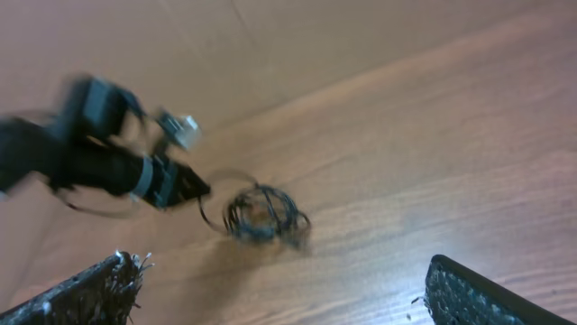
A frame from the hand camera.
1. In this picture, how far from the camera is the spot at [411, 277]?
The camera is 439 millimetres from the spot at [411, 277].
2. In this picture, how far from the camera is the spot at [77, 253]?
The camera is 824 millimetres from the spot at [77, 253].
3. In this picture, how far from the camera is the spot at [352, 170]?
The camera is 600 millimetres from the spot at [352, 170].
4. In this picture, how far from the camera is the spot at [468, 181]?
The camera is 487 millimetres from the spot at [468, 181].
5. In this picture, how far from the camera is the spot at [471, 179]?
The camera is 487 millimetres from the spot at [471, 179].
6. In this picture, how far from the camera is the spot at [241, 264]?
The camera is 577 millimetres from the spot at [241, 264].
